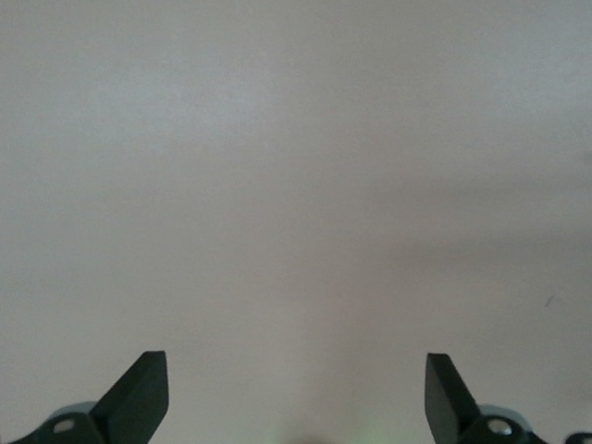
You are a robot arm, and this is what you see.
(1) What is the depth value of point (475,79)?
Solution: I'd say 23.6 inches.
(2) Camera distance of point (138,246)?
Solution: Somewhere near 27.3 inches.
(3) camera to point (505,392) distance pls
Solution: 27.1 inches, roughly.
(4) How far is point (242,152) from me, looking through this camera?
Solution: About 25.6 inches from the camera.
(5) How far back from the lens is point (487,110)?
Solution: I'd estimate 23.9 inches.
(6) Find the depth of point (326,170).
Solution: Its depth is about 25.4 inches.
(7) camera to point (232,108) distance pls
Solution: Around 25.2 inches.
